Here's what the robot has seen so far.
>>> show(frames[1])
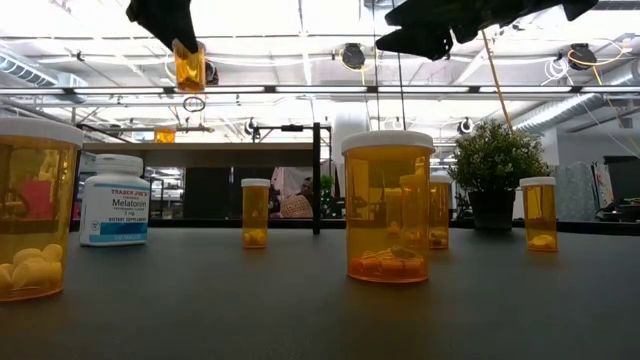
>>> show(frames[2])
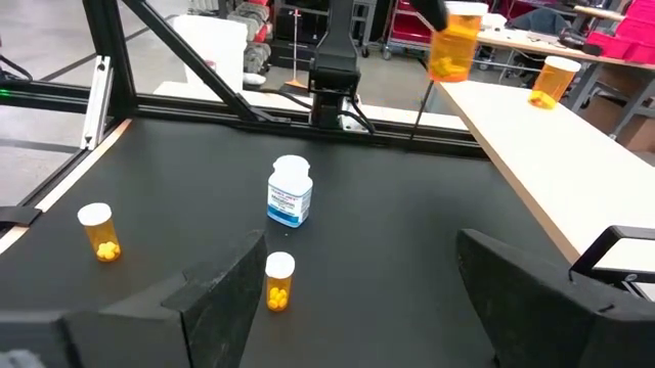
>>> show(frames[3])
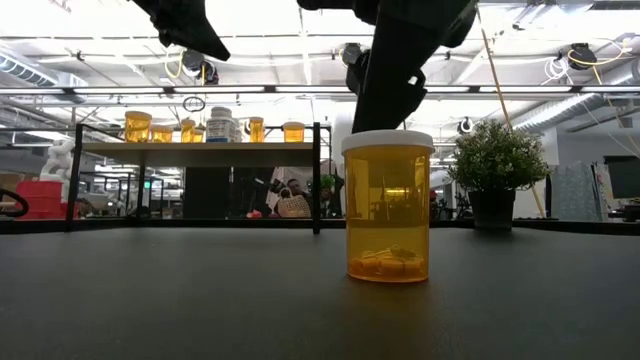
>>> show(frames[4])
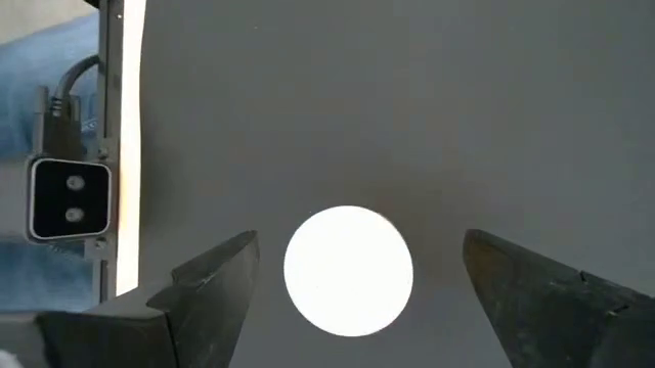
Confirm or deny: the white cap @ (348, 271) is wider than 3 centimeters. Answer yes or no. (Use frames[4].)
Yes
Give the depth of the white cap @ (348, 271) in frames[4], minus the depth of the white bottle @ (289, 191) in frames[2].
-27.7 centimeters
